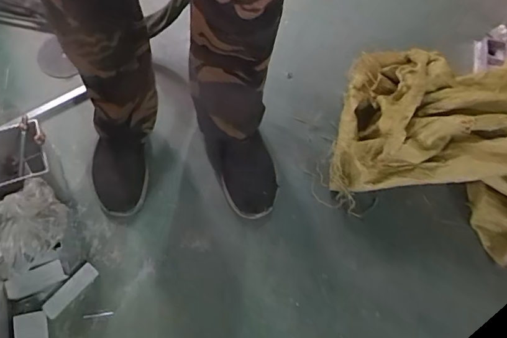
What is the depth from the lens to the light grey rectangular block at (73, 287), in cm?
78.3
